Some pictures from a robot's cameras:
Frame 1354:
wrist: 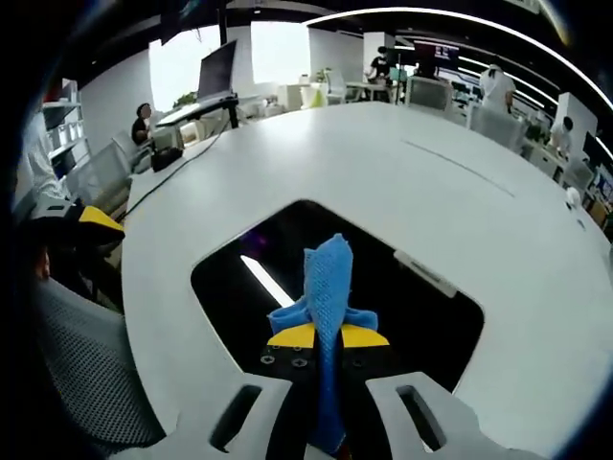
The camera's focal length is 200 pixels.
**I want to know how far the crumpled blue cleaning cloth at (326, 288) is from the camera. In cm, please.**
11.5 cm

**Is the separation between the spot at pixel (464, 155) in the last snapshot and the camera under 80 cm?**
yes

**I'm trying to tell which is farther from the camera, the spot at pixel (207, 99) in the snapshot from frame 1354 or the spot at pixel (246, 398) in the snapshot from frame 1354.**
the spot at pixel (207, 99) in the snapshot from frame 1354

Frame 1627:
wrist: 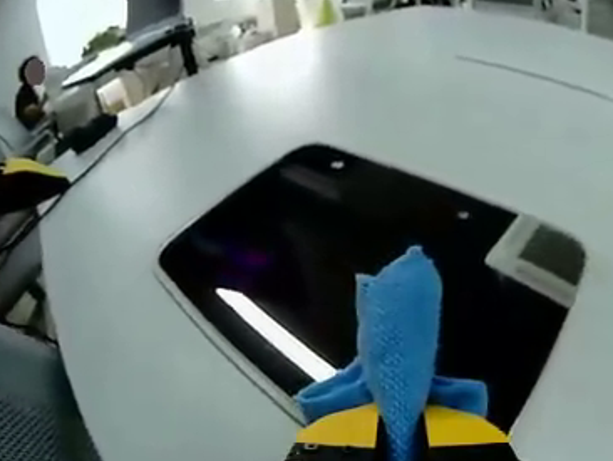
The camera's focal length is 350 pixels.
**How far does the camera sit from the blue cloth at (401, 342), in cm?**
10.9 cm

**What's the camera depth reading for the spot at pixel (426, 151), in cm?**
26.3 cm

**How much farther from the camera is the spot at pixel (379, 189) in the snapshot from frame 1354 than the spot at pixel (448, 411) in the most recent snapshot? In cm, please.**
16.7 cm

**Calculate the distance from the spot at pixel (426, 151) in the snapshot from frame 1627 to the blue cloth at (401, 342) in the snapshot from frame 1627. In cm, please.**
19.5 cm

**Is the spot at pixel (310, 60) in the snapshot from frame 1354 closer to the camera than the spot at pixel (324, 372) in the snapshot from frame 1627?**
no

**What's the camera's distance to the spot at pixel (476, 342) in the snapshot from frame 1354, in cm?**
10.5 cm

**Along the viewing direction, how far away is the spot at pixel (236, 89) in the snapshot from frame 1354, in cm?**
335.9 cm

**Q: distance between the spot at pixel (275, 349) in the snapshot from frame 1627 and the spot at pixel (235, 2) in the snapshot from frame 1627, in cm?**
510.3 cm

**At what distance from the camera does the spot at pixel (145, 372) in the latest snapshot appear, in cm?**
16.9 cm

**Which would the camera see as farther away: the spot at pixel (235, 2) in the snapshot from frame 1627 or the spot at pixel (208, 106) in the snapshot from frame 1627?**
the spot at pixel (235, 2) in the snapshot from frame 1627

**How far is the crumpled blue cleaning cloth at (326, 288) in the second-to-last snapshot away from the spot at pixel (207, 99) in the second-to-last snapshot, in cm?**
92.4 cm

